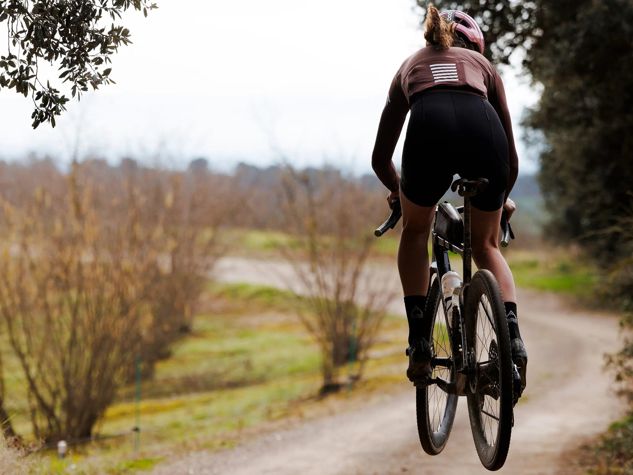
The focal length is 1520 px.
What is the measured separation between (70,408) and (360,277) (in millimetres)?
7715

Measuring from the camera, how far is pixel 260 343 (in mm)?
38622

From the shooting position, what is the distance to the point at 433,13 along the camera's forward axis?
22.0ft

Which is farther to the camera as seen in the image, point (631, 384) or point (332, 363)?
point (332, 363)

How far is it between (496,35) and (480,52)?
13.8 metres

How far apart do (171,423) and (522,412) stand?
5.62 metres

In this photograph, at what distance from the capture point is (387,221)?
7.47 metres

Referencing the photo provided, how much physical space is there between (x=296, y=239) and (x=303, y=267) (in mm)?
610

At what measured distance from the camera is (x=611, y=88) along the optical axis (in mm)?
21401

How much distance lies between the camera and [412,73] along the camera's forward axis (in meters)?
6.84

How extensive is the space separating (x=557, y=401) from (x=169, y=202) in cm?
687

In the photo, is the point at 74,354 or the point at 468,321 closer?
the point at 468,321

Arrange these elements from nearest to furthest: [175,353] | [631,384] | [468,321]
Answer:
[468,321], [631,384], [175,353]

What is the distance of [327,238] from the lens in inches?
1032

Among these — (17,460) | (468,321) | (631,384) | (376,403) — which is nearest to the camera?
(468,321)

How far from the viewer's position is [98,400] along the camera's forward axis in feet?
67.3

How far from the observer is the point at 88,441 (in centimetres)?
2107

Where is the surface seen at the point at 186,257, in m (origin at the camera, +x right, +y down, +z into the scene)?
(-2.72, 0.41, 31.85)

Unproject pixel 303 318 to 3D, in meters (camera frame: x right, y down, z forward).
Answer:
(-0.23, 1.44, 26.91)

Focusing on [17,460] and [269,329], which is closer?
[17,460]

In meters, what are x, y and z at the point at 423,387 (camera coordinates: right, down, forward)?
(0.54, 0.76, 7.64)

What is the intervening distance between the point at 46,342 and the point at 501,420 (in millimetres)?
14366

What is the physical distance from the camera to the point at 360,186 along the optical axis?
88.0 ft
